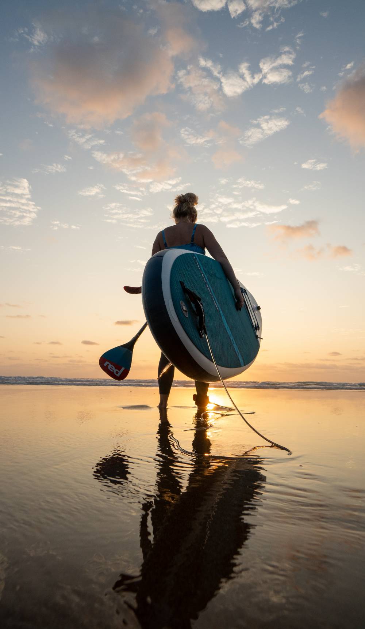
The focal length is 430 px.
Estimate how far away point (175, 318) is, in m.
2.297
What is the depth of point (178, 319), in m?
2.300
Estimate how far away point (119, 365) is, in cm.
327.1
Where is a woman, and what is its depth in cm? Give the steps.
Location: (192, 243)
Edges: (164, 407), (192, 192)
Span in the image = √((192 - 164)² + (407 - 192)²) = 217 px
Actual span ≈ 158.6 cm
Distance from the camera = focal length × actual span / span in the image = 430 × 158.6 / 217 = 314.3 cm
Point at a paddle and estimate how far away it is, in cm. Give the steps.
Location: (119, 358)
Edges: (107, 374), (146, 322)
Span in the image = √((146 - 107)² + (374 - 322)²) = 65 px
Actual span ≈ 49.8 cm
Distance from the camera = focal length × actual span / span in the image = 430 × 49.8 / 65 = 329.4 cm
